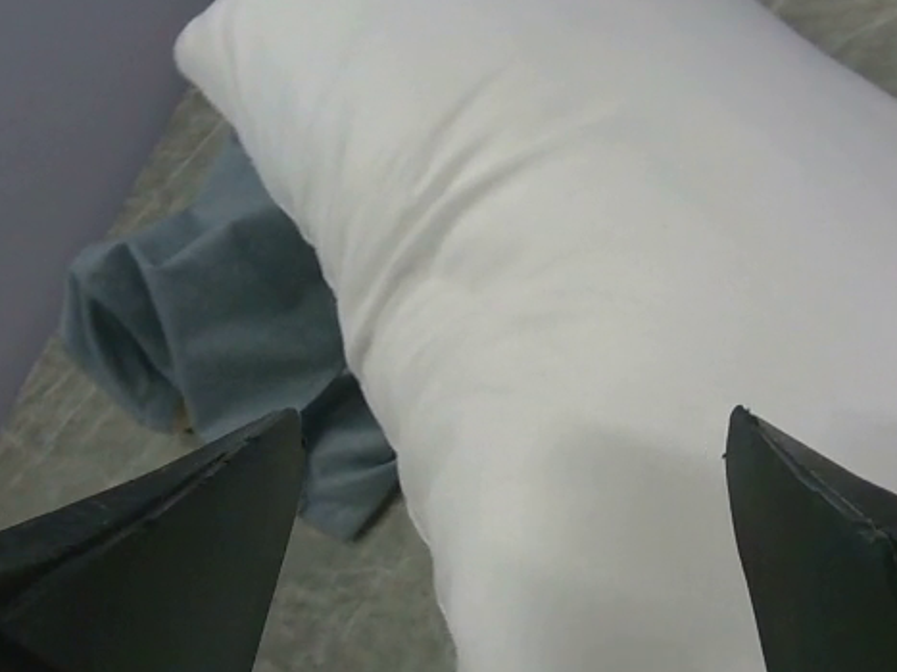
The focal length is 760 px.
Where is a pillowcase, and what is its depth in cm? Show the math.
Pixel: (198, 323)
Endpoints: (140, 231), (374, 523)
Size in the image = √((374 − 140)² + (523 − 231)²) = 374 px
Physical size ≈ 23.9 cm
Distance = focal length × physical size ÷ size in the image = 760 × 23.9 ÷ 374 = 48.6 cm
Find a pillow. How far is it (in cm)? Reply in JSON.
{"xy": [638, 265], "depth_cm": 22.9}
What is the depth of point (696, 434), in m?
0.204
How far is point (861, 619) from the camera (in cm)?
8.6
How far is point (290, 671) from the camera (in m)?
0.487
